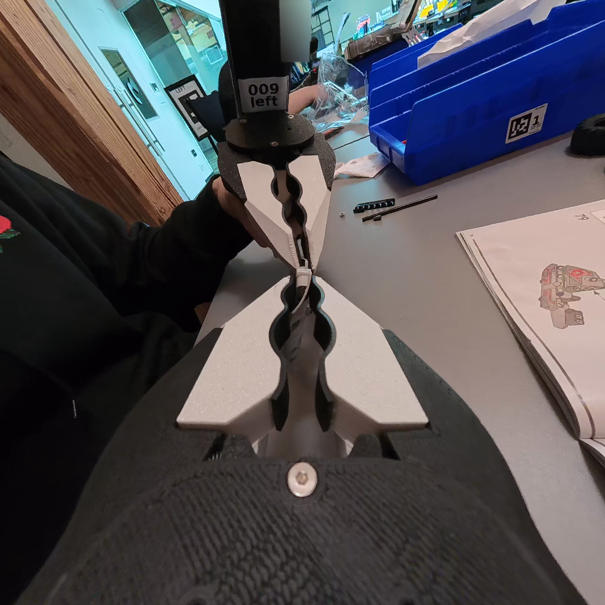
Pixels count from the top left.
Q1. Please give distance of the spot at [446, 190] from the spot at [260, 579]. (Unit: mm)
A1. 396 mm.

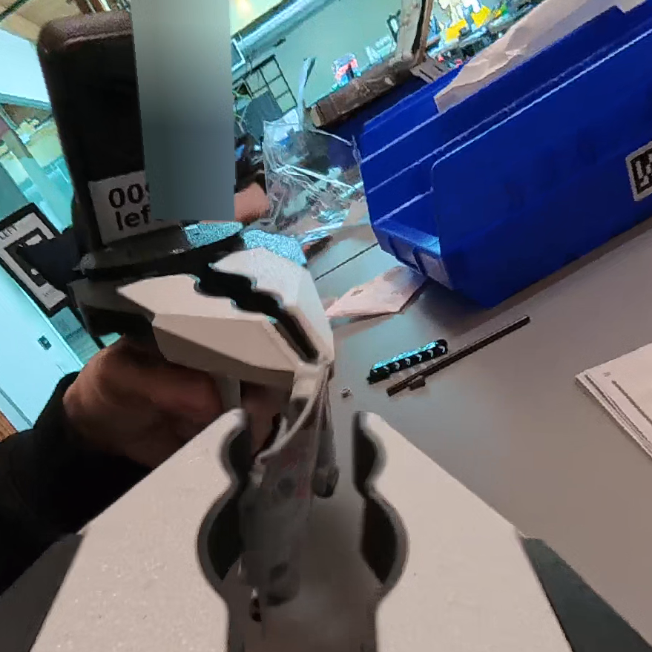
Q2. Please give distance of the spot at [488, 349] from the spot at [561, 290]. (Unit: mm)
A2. 64 mm.

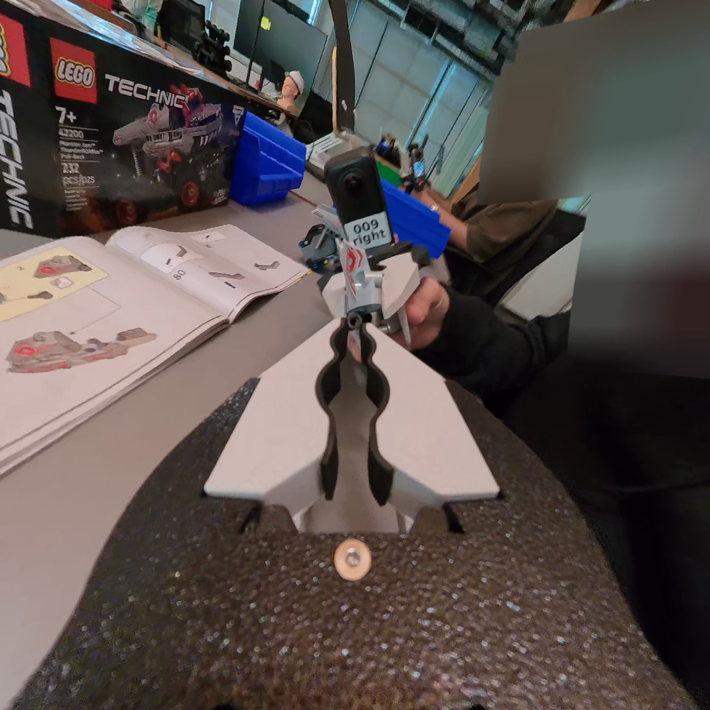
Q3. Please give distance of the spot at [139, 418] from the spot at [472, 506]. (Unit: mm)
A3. 185 mm.

